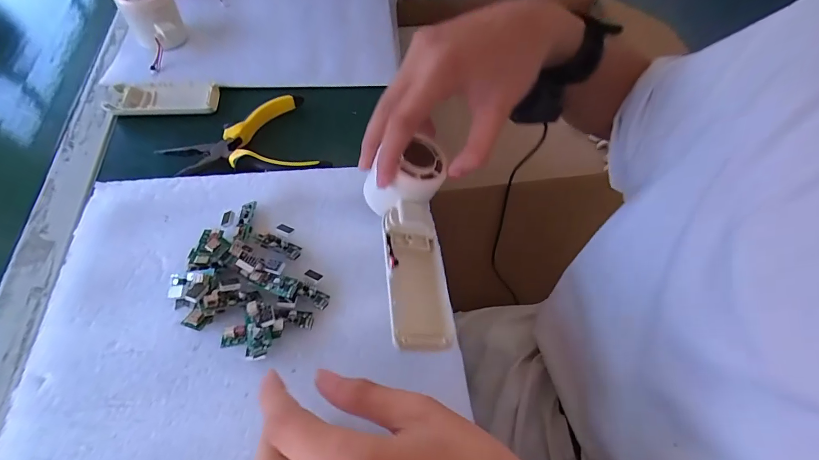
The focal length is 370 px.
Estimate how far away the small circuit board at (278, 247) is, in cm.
28.6
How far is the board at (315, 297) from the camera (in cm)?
26.5
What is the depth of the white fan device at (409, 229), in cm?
27.1
